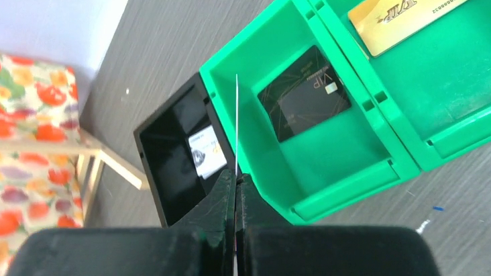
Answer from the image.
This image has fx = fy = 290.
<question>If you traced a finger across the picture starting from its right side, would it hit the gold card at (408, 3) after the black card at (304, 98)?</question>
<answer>No.</answer>
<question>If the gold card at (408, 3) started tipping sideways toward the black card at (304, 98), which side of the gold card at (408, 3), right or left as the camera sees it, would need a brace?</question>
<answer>Left.</answer>
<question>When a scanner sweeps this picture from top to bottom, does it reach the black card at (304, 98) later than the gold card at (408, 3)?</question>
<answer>Yes.</answer>
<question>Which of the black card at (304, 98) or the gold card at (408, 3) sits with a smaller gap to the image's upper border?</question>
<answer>The gold card.</answer>
